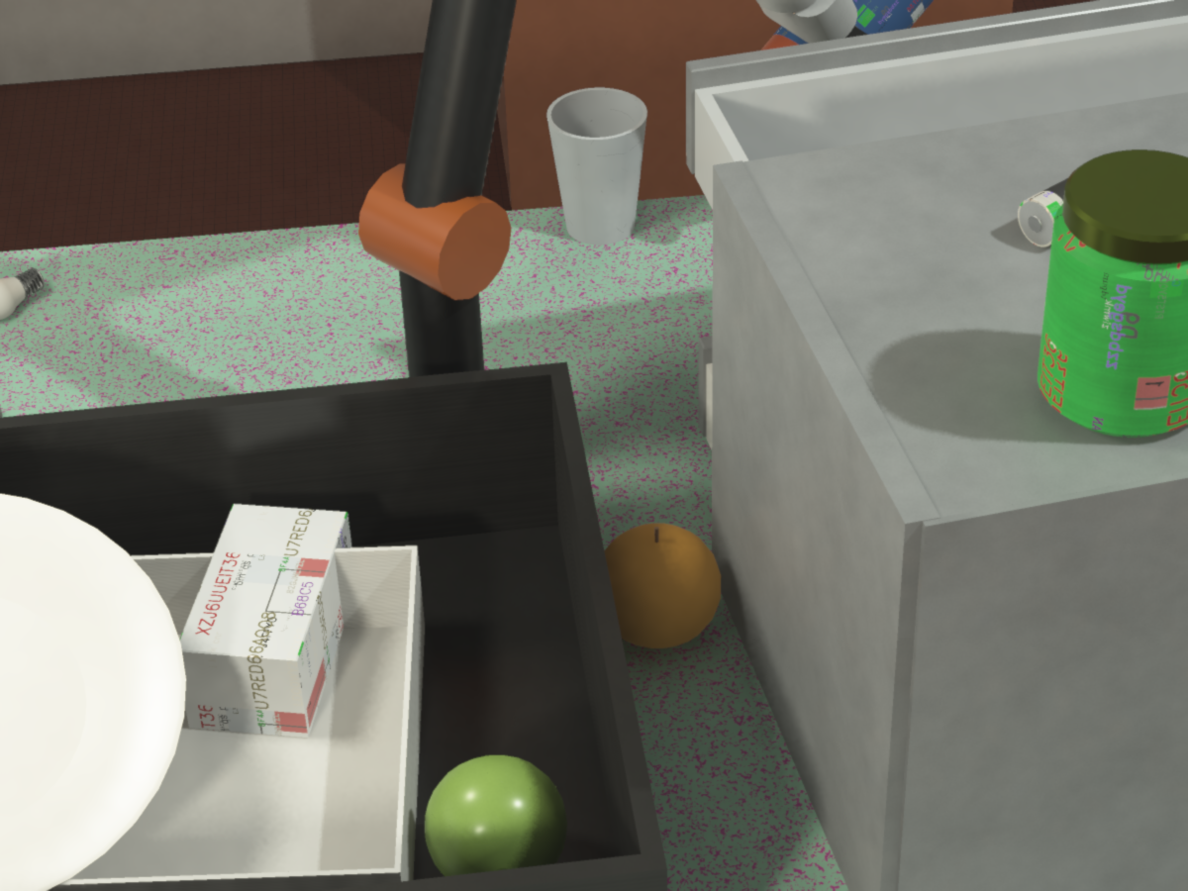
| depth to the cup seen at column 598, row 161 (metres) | 1.7 |
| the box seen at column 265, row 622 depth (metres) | 1.4 |
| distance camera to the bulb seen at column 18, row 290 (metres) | 1.7 |
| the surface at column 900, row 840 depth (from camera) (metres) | 1.2 |
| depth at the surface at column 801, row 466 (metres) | 1.2 |
